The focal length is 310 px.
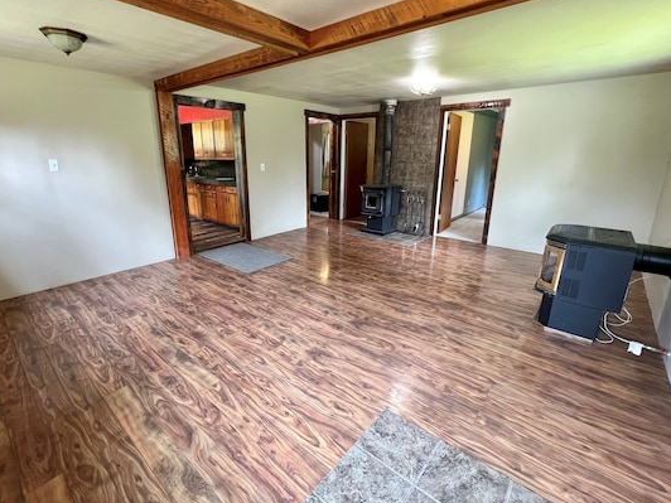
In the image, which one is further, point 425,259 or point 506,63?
point 425,259

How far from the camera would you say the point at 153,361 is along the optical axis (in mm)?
2142

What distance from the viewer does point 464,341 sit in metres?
2.55

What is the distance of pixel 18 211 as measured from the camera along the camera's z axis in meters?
2.81

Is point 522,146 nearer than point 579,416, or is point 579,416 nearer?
point 579,416

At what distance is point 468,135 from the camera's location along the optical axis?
647cm

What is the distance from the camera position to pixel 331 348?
2381 mm

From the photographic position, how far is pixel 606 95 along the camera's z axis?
3.86 meters

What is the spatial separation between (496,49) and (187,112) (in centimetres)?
550

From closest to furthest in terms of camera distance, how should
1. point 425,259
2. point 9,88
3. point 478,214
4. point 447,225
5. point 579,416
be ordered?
point 579,416
point 9,88
point 425,259
point 447,225
point 478,214

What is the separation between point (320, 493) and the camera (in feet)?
4.59

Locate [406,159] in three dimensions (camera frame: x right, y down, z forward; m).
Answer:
(1.21, -1.62, 5.50)

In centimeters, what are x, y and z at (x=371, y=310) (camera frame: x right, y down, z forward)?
(31, 54, 295)

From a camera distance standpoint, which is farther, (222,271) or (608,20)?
(222,271)

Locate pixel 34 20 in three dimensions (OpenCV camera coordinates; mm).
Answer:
(-1926, -1475, 1758)

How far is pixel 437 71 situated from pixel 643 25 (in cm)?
155

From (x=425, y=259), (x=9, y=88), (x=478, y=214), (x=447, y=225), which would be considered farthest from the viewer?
(x=478, y=214)

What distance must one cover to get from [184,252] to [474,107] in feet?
15.5

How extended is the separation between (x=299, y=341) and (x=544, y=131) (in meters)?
4.22

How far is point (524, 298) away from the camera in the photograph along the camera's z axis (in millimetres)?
3300

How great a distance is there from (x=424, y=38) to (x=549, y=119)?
9.46ft

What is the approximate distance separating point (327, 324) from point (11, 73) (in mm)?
3651

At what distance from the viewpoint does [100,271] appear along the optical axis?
11.5 feet
